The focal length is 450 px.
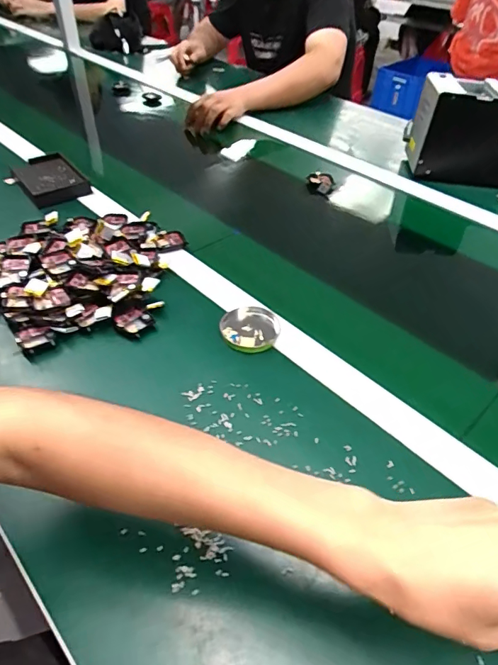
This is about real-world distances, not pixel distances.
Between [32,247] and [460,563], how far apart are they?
544 millimetres

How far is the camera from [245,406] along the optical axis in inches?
17.03

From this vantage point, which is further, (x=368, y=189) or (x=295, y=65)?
(x=295, y=65)

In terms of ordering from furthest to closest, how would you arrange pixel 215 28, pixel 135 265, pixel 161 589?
pixel 215 28, pixel 135 265, pixel 161 589

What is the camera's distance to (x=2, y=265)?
53.9 centimetres

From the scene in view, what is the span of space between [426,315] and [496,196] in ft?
1.084

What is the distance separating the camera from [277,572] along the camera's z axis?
1.080 ft

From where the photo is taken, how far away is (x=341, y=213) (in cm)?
81.1

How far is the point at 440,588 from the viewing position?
0.228 meters

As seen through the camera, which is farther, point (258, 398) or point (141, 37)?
point (141, 37)

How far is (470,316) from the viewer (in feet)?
3.348

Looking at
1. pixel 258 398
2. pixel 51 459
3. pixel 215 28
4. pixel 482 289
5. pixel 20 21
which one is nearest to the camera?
pixel 51 459

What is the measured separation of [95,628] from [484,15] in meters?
2.764

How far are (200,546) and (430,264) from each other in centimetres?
76.8

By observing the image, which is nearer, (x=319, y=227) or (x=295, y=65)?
(x=319, y=227)

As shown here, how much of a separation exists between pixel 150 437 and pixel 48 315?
0.278m

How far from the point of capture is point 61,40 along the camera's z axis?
47.95 inches

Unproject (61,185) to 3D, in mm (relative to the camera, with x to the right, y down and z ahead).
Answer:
(-288, -227, 697)

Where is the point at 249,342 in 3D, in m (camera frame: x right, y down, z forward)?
(0.001, 0.010, 0.493)

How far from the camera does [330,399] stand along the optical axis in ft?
1.450

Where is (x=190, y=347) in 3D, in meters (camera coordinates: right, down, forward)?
(-0.062, 0.016, 0.484)

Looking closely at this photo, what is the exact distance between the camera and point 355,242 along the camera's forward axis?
0.875 m

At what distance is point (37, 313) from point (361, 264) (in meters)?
0.650
